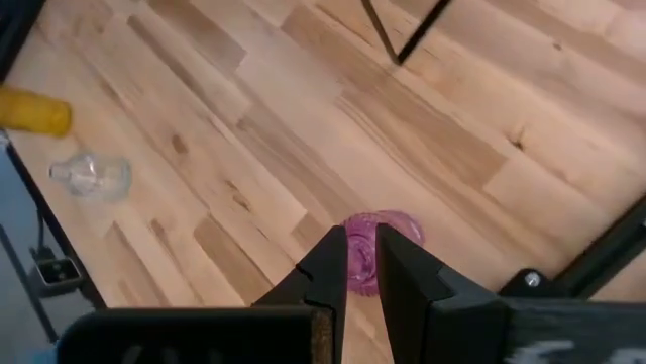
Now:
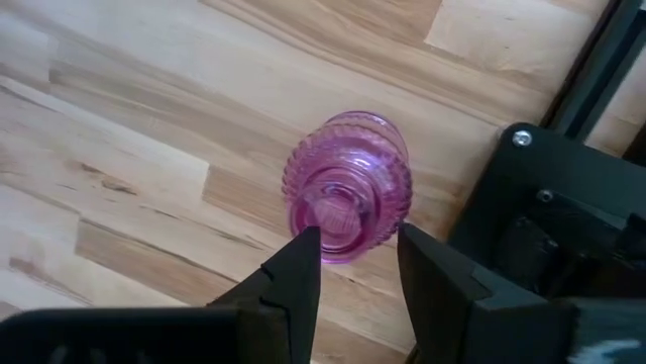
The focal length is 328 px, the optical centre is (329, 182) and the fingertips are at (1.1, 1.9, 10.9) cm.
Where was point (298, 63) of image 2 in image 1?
[391, 170]
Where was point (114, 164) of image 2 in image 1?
[247, 187]
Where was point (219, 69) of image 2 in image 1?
[340, 155]
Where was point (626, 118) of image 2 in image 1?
[625, 299]
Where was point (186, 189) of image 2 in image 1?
[283, 221]
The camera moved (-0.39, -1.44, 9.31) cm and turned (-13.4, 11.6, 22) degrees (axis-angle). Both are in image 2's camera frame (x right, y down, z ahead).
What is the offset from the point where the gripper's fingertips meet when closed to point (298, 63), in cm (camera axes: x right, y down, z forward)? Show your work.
In image 1: (391, 170)
Lens distortion: small
Without the rotation = (391, 170) rotated by (13.4, -11.6, -22) degrees = (302, 83)
Parallax in y = 83 - 63 = 20 px
Pixels from centre = 83 - 182 = -99 px
Depth = (focal length * move down - pixels from centre * move ahead) / parallax = (328 * (-1.44) - (-99) * 9.31) / 20 = (-472.32 - (-921.69)) / 20 = 449.37 / 20 = 22.5 cm
Right of the camera = (x - centre x) * depth / focal length = (298 - 329) * 22.5 / 328 = -2.1 cm
Down from the camera = (y - centre y) * depth / focal length = (63 - 182) * 22.5 / 328 = -8.2 cm
From the fingertips = (right, down, depth) - fingertips = (-2.1, -8.2, 22.5) - (1.1, 1.9, 10.9) = (-3.2, -10.1, 11.6) cm
Is that point where the fingertips would close? no
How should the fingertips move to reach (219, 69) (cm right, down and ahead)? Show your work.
In image 1: (340, 155)
Lens distortion: small
Without the rotation = (340, 155) rotated by (13.4, -11.6, -22) degrees = (246, 86)
Parallax in x = 246 - 219 = 27 px
Pixels from centre = 246 - 329 = -83 px
Depth = (focal length * move right - pixels from centre * move ahead) / parallax = (328 * (-0.39) - (-83) * 9.31) / 27 = (-127.92 - (-772.73)) / 27 = 644.81 / 27 = 23.9 cm
Right of the camera = (x - centre x) * depth / focal length = (219 - 329) * 23.9 / 328 = -8.0 cm
Down from the camera = (y - centre y) * depth / focal length = (69 - 182) * 23.9 / 328 = -8.2 cm
From the fingertips = (right, down, depth) - fingertips = (-8.0, -8.2, 23.9) - (1.1, 1.9, 10.9) = (-9.1, -10.1, 13.0) cm
Is that point where the fingertips would close? no
